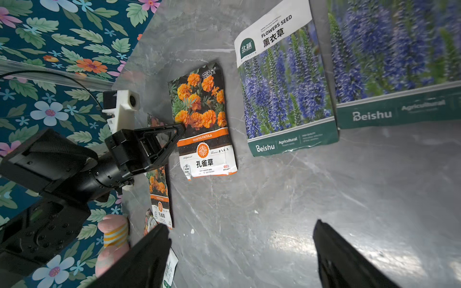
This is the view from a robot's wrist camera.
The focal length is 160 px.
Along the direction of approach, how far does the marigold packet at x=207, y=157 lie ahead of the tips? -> That'd be 17.0 centimetres.
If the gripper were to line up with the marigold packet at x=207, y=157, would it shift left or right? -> From what I can see, left.
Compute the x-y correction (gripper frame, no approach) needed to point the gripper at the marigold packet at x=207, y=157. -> The gripper should go 5.2 centimetres to the left and 5.6 centimetres down.
